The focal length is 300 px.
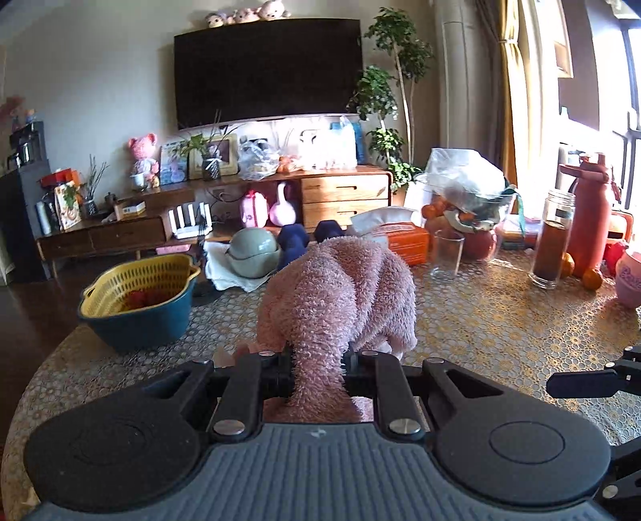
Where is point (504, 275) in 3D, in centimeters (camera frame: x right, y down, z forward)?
(35.8, 1.7, 49.3)

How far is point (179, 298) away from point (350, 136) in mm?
1642

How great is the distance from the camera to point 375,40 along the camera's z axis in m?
1.436

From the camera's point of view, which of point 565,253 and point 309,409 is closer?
point 309,409

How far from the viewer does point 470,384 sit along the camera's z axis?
76 millimetres

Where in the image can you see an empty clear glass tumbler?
(446, 254)

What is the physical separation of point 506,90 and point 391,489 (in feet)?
6.045

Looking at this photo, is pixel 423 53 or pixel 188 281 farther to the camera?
pixel 423 53

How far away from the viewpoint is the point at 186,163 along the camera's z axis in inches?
69.88

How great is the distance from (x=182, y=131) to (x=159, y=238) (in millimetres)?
721

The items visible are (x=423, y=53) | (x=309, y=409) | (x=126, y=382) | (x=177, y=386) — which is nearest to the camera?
(x=177, y=386)

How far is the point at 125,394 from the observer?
6.3 centimetres

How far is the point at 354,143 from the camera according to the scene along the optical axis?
5.589 ft

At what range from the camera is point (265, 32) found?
1.421 m

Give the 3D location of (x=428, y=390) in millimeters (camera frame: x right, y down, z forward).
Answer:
(34, 38, 83)

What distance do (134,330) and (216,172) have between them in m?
1.589

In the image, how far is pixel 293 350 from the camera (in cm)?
10.9

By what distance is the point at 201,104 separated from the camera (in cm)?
158.6

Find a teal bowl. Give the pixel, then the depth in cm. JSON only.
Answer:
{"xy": [138, 298], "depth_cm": 43.3}
